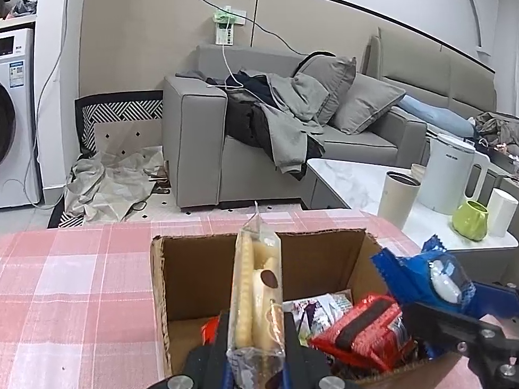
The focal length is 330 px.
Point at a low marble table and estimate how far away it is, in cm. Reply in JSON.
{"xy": [351, 169], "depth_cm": 151.2}
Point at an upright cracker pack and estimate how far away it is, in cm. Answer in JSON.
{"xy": [257, 297], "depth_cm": 10.9}
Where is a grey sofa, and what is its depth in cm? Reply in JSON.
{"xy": [248, 170], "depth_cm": 177.5}
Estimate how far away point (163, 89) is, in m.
2.014
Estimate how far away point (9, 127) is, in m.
1.391
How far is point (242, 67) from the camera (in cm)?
208.6
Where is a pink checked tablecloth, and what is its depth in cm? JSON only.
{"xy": [52, 307], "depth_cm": 39.3}
